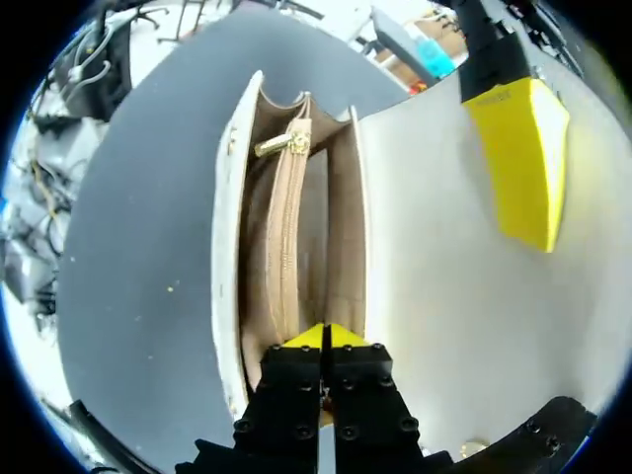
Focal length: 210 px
In the depth comparison of the point at 340,103 and the point at 200,153, the closer one is the point at 200,153.
A string stretched from the point at 214,147 to the point at 189,118 would measure 56 millimetres.
Taking depth into account, the point at 340,103 and the point at 158,303 are 389 millimetres apart.
The point at 158,303 is at a depth of 144 millimetres.
Measured from the camera, the point at 178,264 is 161 millimetres away.
